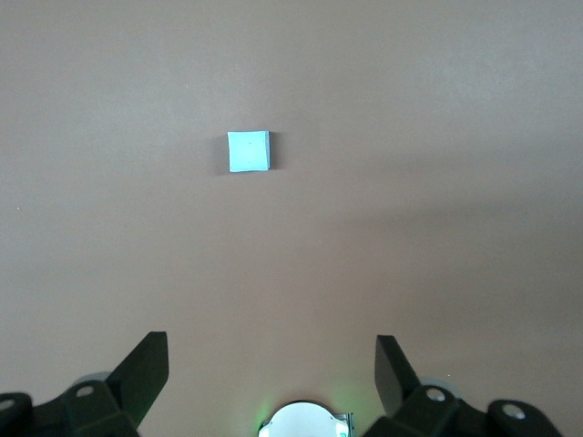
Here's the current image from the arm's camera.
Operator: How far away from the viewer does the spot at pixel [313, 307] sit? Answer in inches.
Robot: 26.2 inches.
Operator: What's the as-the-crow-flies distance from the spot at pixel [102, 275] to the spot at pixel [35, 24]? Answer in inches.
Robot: 16.9 inches.
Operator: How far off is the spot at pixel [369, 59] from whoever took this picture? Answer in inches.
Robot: 22.0 inches.
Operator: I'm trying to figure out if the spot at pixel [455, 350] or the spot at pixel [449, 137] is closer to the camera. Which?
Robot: The spot at pixel [449, 137].
